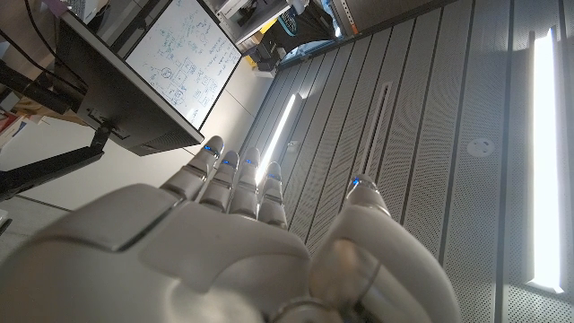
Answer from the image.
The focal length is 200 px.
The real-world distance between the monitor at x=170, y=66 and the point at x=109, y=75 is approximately 160 centimeters.
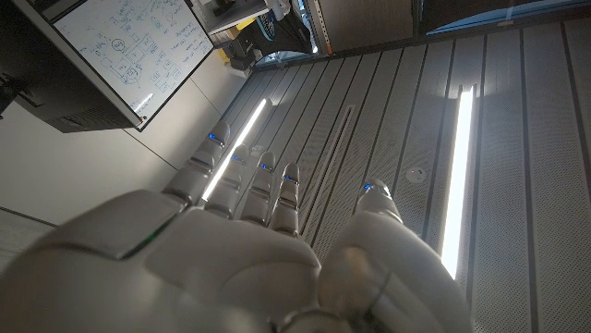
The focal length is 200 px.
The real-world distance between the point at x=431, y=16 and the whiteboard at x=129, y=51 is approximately 257 centimeters.
